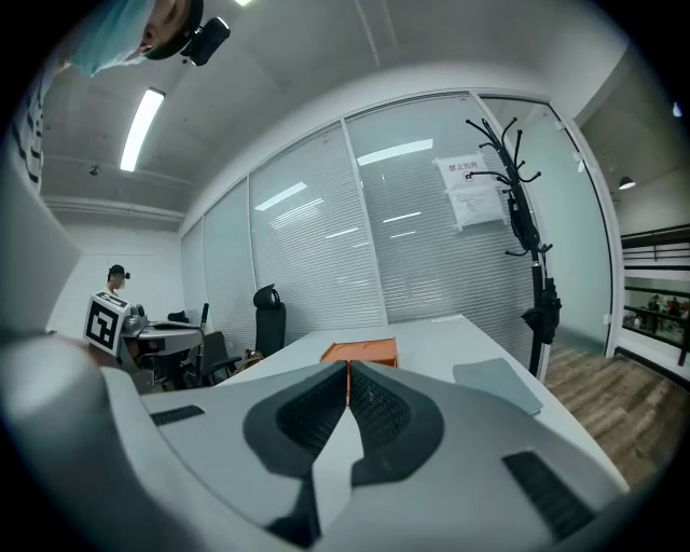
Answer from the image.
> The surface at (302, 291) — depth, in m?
1.213 meters
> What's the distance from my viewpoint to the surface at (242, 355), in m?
1.573 meters
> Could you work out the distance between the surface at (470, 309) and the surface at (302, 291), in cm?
114.7 centimeters
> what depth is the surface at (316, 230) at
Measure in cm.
114.8 centimeters
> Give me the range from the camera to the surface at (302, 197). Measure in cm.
118.7 centimeters
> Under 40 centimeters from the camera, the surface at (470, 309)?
no
